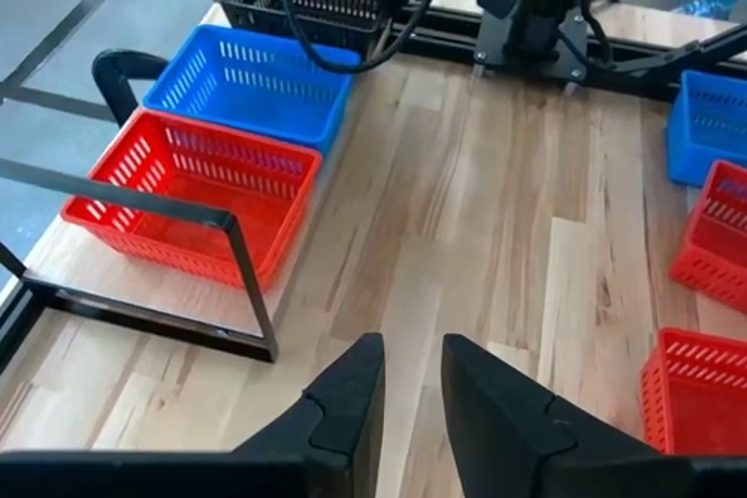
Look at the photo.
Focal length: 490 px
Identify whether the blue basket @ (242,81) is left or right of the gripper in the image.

Left.

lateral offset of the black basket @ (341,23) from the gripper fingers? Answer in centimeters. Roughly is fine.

Left 4 centimeters.

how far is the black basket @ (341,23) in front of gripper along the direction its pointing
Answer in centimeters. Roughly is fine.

About 40 centimeters.

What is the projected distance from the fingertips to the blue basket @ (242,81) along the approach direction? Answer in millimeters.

About 414 millimeters.

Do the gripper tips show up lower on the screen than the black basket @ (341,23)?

Yes.

